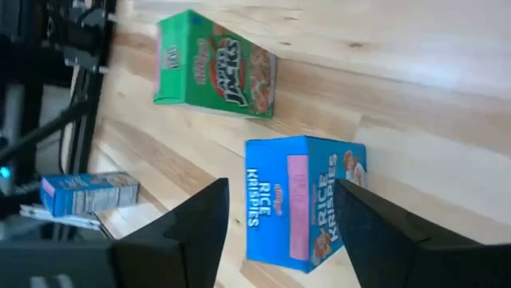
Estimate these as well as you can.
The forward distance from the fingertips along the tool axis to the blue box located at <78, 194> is 0.236 m.
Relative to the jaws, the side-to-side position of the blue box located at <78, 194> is 0.282 m left.
